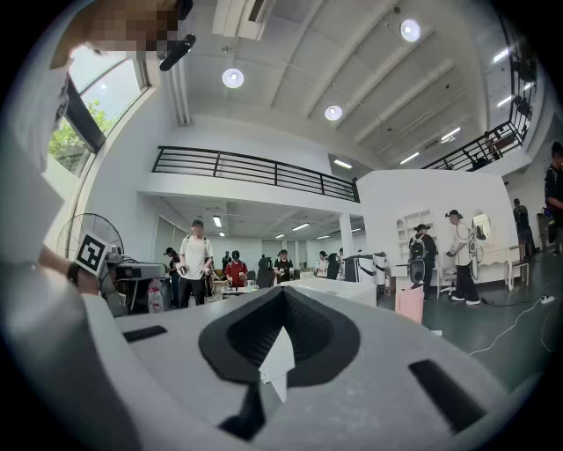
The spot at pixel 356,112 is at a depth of 4.0 m.
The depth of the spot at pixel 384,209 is 3.3 m.
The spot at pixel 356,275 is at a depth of 2.7 m.
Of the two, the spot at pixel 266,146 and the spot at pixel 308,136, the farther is the spot at pixel 308,136.
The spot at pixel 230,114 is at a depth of 3.4 m.
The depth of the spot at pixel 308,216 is 4.7 m.
